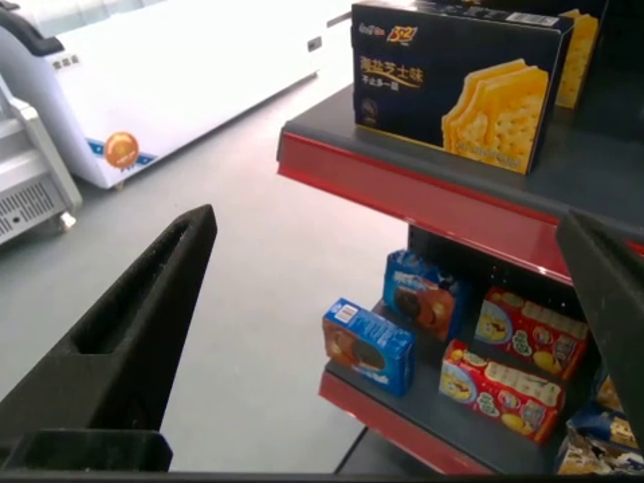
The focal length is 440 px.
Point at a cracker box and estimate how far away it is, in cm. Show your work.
Location: (459, 81)
Opposite edges: (352, 73), (554, 96)
Size in the image = √((554 − 352)² + (96 − 73)²) = 203 px
Real size ≈ 15.5 cm
Distance = focal length × real size ÷ size in the image = 440 × 15.5 ÷ 203 = 33.6 cm
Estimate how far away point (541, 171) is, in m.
0.324
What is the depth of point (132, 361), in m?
0.082
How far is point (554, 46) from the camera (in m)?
0.263
